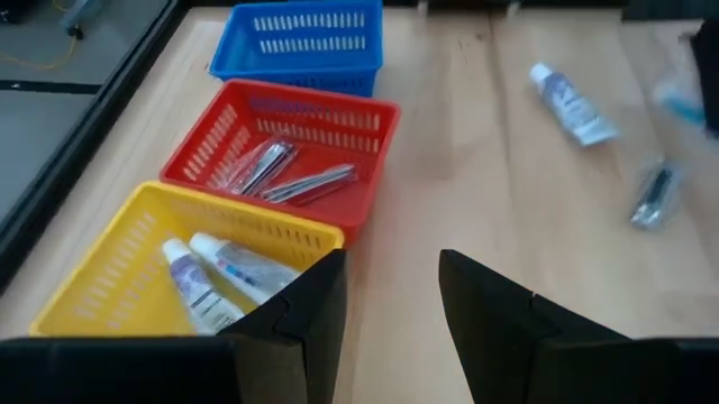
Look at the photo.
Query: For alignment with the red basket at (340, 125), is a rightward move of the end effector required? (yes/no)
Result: no
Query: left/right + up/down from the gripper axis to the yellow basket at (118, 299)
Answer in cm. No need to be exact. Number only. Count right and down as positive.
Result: -18, 9
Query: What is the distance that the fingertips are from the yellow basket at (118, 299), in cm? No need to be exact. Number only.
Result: 23
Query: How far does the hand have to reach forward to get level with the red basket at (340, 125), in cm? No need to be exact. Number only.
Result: 22
